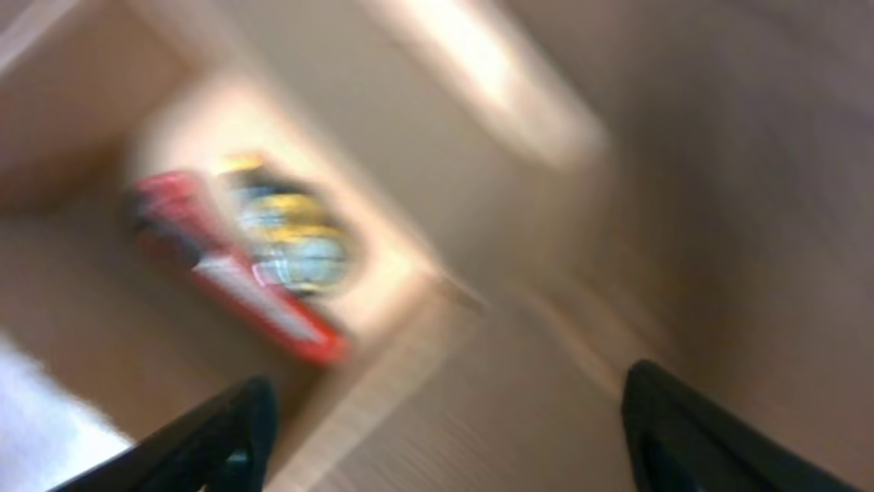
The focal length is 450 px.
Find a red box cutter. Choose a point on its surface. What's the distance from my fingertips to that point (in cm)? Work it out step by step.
Where the fingertips would meet: at (432, 407), depth ~ 9.5 cm
Red box cutter: at (178, 233), depth ~ 25.6 cm
Forward = object depth - fingertip depth = 25.6 - 9.5 = 16.1 cm
Right of the fingertips ~ -14.8 cm
Down from the fingertips ~ -4.1 cm
Total distance = sqrt(forward**2 + right**2 + down**2) = sqrt(16.1**2 + (-14.8)**2 + (-4.1)**2) = 22.2 cm
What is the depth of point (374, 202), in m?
0.268
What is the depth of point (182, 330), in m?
0.252
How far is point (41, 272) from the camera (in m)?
0.192
